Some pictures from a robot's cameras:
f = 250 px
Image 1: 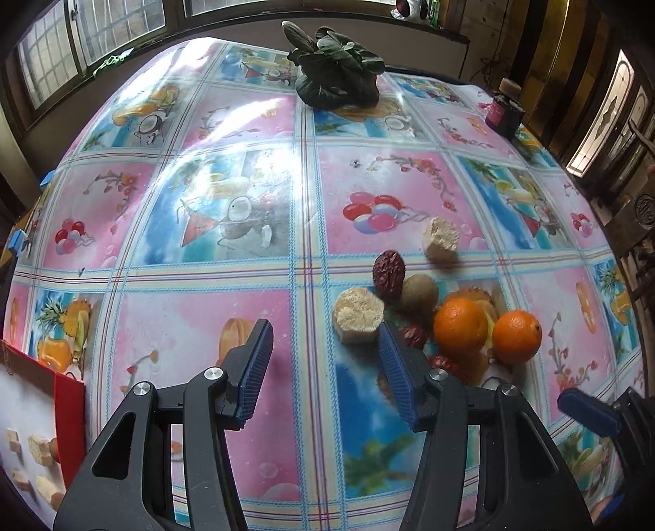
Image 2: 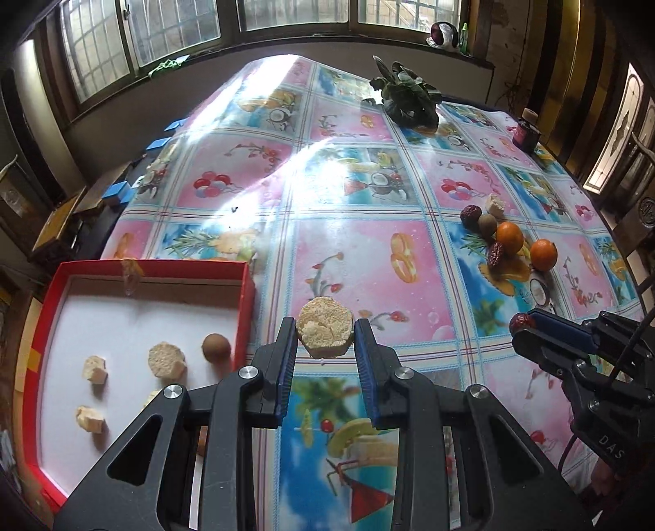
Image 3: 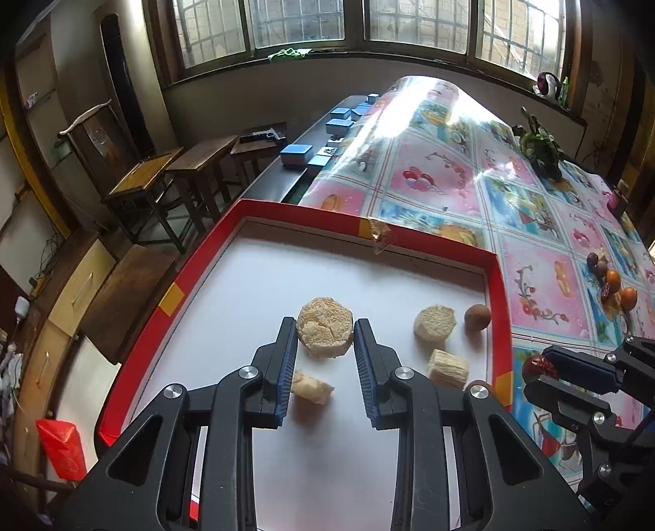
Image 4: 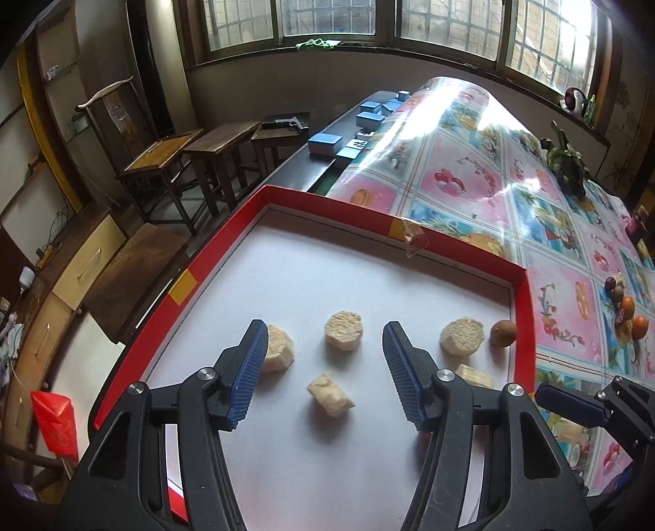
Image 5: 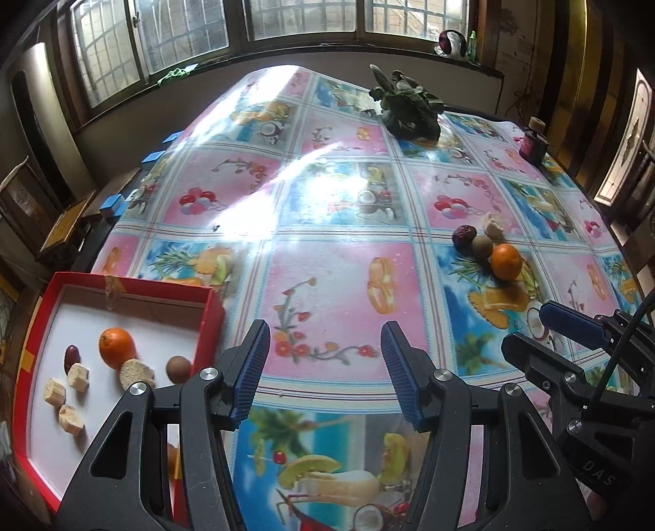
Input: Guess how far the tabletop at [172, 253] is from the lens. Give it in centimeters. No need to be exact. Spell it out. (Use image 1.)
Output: Sixteen centimetres
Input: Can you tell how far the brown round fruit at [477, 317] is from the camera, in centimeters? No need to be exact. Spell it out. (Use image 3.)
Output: Seventeen centimetres
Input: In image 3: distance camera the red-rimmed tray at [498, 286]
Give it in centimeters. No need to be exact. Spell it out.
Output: Eighteen centimetres
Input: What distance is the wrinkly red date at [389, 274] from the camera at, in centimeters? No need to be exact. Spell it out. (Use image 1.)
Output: Fourteen centimetres
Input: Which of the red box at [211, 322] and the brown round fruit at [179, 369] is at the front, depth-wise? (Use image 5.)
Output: The brown round fruit
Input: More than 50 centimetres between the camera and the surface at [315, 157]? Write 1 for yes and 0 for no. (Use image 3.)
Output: 0
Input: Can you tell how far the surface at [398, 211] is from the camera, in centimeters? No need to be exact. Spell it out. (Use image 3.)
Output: Twenty-eight centimetres
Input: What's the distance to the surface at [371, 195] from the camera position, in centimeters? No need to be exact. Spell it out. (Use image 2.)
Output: Twenty-six centimetres
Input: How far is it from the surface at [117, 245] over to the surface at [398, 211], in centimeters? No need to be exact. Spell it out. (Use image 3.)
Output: One hundred seventy-five centimetres
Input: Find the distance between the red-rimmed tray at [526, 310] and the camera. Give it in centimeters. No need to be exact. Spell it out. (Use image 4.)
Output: Fifteen centimetres
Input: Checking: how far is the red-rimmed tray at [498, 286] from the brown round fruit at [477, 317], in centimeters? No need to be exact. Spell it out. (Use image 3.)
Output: Four centimetres
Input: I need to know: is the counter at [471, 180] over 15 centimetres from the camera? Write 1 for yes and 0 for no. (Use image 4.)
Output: 1
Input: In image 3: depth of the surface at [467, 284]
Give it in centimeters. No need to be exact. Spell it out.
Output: Twenty-one centimetres
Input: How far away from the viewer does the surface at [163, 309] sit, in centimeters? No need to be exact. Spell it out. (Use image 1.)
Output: Fourteen centimetres
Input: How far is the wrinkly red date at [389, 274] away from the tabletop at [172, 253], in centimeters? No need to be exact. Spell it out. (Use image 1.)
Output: Fifteen centimetres
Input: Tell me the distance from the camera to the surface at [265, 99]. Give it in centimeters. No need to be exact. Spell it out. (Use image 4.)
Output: One hundred twenty-eight centimetres
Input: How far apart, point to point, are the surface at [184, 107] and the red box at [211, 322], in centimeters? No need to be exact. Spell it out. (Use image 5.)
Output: One hundred forty-three centimetres
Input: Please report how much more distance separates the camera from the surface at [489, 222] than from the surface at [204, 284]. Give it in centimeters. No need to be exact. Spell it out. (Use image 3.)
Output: Five centimetres
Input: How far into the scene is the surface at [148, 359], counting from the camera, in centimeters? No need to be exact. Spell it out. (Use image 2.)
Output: Fourteen centimetres
